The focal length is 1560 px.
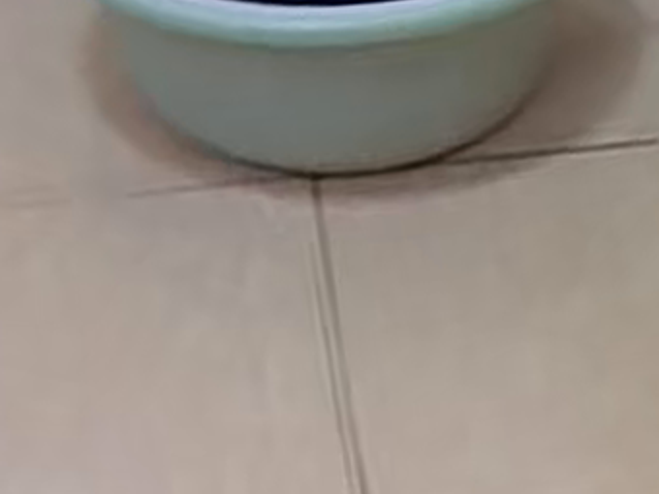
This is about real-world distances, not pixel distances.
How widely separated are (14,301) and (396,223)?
0.793 ft

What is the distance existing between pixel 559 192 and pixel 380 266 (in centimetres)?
13.8

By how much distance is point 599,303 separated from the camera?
910mm

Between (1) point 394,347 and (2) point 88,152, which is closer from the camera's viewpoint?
(1) point 394,347

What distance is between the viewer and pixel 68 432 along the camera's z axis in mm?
853

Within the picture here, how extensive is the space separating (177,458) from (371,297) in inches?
6.41

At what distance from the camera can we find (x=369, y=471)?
80.7 centimetres

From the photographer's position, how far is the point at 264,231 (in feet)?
3.21

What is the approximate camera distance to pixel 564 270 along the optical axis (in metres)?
0.94

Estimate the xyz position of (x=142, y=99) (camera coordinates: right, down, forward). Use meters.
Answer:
(-0.120, -0.095, 1.008)

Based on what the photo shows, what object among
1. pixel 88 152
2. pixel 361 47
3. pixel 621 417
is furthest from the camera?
pixel 88 152

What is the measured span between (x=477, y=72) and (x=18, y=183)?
1.012 feet

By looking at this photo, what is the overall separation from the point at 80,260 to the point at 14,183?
0.10m

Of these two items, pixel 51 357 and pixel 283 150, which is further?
pixel 283 150

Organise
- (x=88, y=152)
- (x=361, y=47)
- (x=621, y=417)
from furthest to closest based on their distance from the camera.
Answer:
(x=88, y=152)
(x=361, y=47)
(x=621, y=417)

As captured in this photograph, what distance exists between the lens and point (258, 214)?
3.273ft

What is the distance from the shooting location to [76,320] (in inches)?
36.29

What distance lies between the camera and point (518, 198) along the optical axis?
1007mm

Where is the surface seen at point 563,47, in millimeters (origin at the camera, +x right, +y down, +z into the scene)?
(162, -138, 1066)

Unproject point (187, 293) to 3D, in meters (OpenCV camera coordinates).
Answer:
(-0.084, 0.027, 0.936)

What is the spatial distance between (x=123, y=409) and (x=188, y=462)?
5.9cm

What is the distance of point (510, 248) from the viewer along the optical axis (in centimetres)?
96.4
